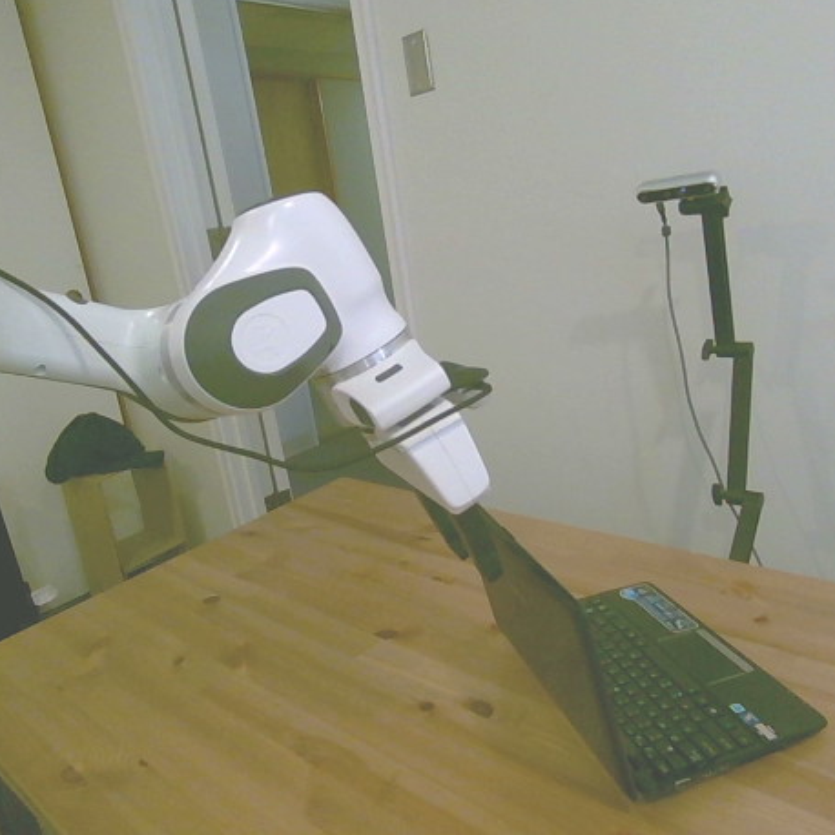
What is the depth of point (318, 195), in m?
0.533
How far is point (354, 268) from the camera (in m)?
0.535
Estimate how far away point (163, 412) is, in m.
0.572
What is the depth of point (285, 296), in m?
0.485
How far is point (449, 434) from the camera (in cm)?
51.7
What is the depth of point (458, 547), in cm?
67.7
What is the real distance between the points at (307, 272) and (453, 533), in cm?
29.1
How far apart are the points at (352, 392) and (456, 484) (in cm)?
10.4
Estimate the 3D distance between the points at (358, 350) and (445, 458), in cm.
10.6
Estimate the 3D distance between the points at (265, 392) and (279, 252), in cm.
10.2
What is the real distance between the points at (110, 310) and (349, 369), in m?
0.184
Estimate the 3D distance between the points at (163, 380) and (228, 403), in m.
0.072
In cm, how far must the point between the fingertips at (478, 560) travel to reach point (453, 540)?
3.8
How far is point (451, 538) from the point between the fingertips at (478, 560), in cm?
3.9
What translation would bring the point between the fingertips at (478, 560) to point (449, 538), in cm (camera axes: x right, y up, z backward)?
-2.6, 1.5, -2.6
